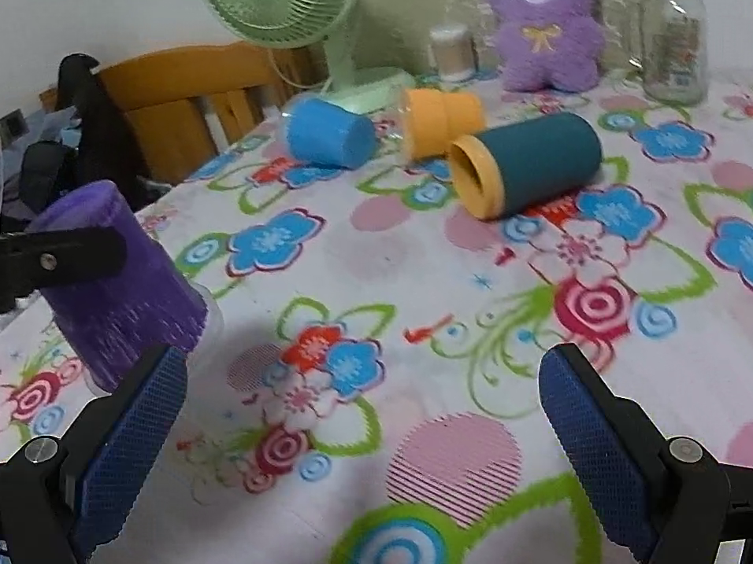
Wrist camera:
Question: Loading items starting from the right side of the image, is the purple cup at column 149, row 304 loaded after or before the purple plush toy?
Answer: after

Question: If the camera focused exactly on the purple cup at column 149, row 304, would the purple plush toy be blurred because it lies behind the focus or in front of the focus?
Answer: behind the focus

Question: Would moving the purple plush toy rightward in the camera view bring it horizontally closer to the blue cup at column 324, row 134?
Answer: no

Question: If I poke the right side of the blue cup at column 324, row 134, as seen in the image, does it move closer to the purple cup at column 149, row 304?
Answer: yes

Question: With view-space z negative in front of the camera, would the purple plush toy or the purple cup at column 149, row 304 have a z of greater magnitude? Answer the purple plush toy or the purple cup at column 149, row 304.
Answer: the purple plush toy

